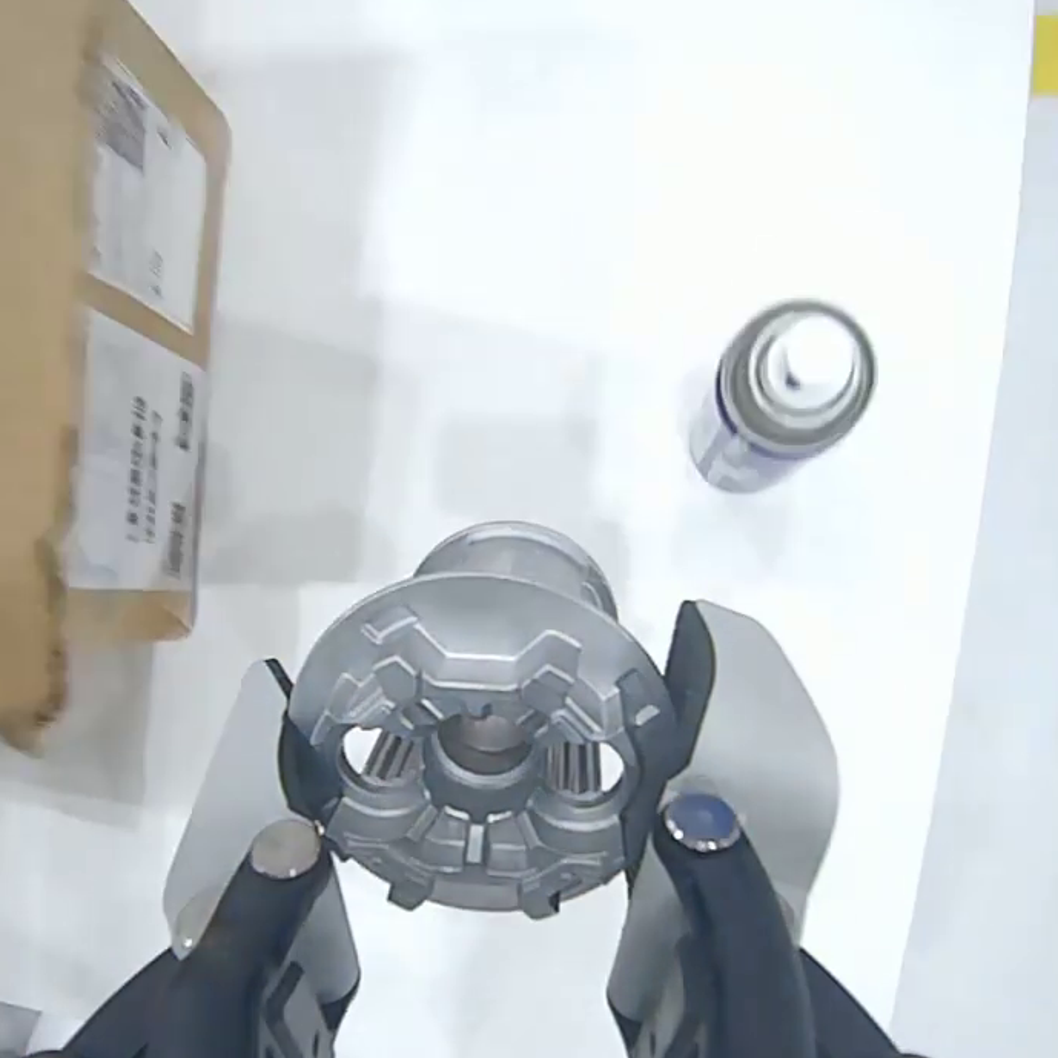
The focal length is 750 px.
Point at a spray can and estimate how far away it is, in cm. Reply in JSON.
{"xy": [799, 373], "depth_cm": 19.7}
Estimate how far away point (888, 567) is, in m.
0.300
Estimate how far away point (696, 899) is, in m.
0.080
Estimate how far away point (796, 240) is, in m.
0.295
